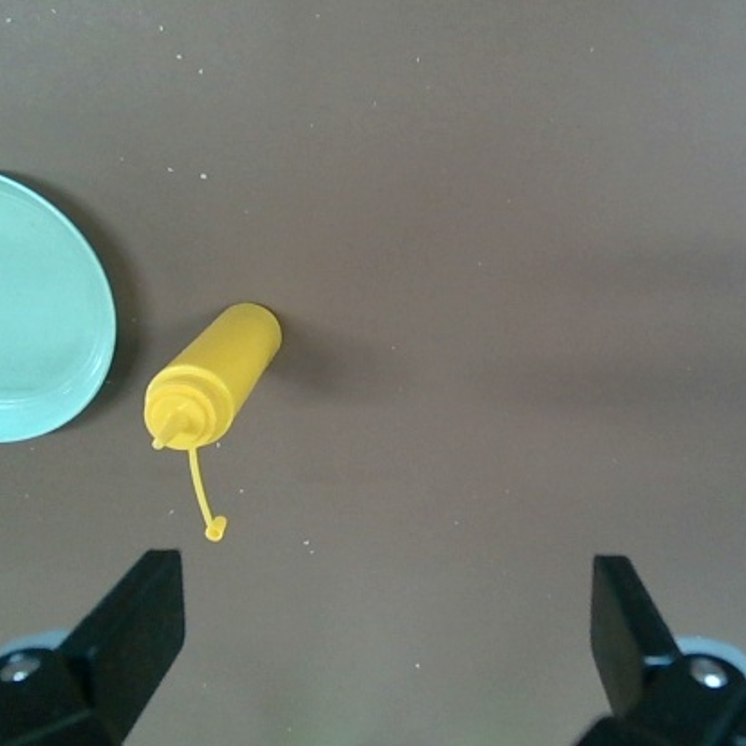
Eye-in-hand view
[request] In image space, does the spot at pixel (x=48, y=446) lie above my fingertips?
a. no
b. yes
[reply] b. yes
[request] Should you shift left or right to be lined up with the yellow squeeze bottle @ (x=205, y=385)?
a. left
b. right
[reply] a. left
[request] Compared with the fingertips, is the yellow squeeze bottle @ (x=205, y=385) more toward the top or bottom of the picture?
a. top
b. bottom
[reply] a. top
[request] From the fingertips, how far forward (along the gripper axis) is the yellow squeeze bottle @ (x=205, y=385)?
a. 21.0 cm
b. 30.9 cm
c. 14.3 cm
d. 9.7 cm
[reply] a. 21.0 cm
